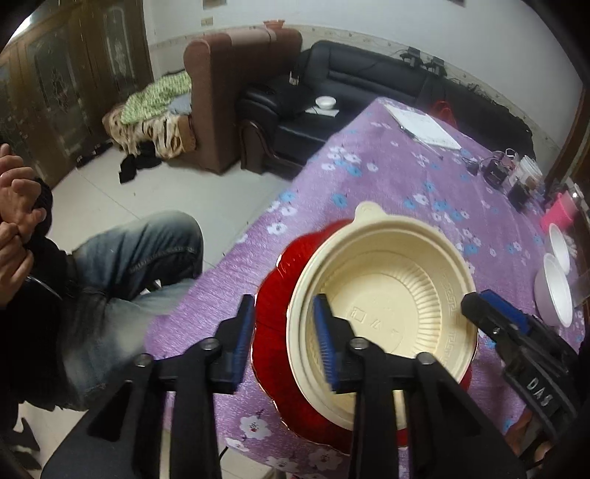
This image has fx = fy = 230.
**Question:** Of the surface at (290, 262) and the surface at (233, 212), which lies nearer to the camera?
**Answer:** The surface at (290, 262), it seems.

**Question:** Checking: how far is the surface at (106, 138) from my camera right now?
**Answer:** About 1.78 metres.

**Question:** What is the depth value of the surface at (223, 116)?
**Answer:** It's 1.12 metres away.

**Question:** Find the depth of the surface at (186, 176).
**Answer:** It's about 1.44 metres away.

**Question:** Say the depth of the surface at (239, 174).
**Answer:** Approximately 1.45 metres.

**Question:** Please tell me the depth of the surface at (284, 65) as seen from the camera.
**Answer:** Roughly 1.23 metres.

